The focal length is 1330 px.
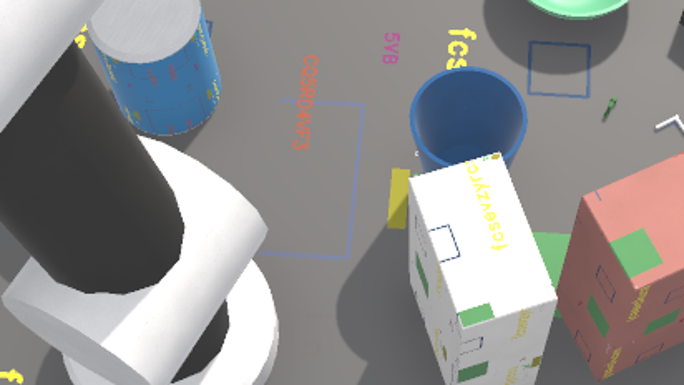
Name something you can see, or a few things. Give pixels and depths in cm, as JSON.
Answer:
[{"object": "cup", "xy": [467, 118], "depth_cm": 90.9}, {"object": "can", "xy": [156, 50], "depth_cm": 85.7}]

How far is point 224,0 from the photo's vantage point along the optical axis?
100.0cm

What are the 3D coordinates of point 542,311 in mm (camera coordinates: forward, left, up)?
(729, -110, -65)

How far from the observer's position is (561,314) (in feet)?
2.89

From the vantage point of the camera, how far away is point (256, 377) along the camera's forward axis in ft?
2.78

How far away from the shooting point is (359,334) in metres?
0.89

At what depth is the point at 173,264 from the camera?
2.382ft

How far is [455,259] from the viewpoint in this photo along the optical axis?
730mm

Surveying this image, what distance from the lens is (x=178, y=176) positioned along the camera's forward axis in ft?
2.42

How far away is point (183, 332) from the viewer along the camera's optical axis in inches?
29.08
